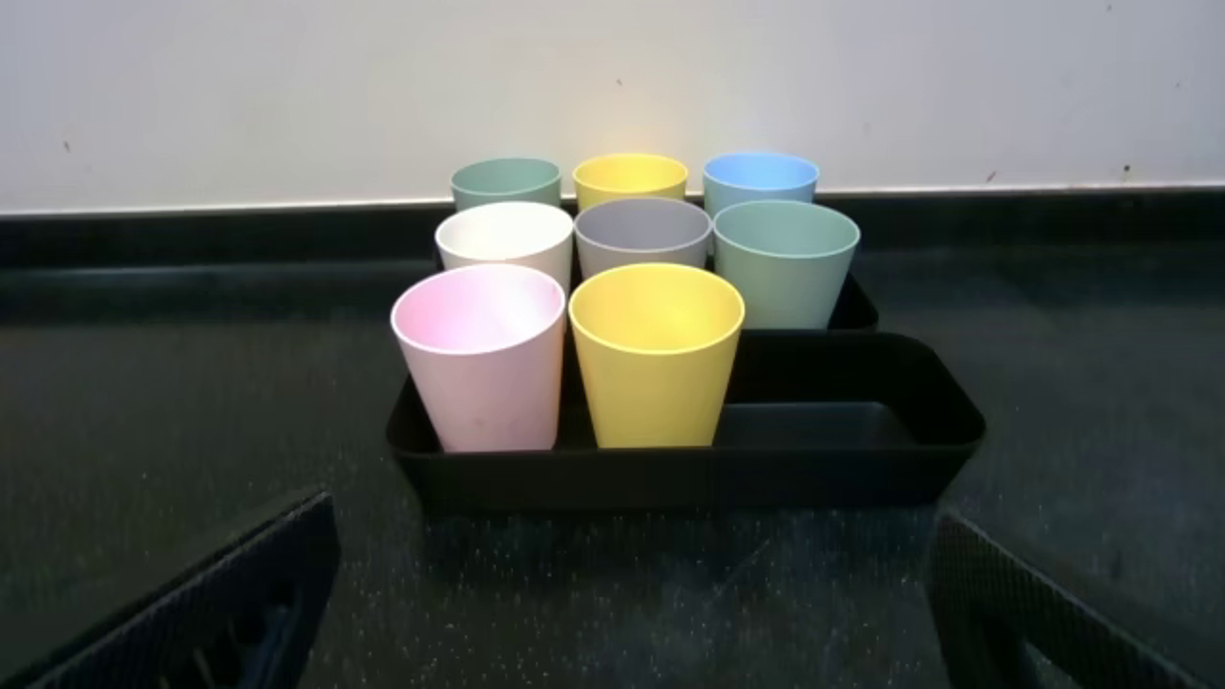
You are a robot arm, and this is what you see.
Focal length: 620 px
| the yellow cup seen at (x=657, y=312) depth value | 33.8 cm |
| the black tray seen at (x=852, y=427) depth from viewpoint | 34.9 cm |
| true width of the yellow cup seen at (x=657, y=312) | 7.2 cm |
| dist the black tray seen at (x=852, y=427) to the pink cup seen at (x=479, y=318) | 21.6 cm |
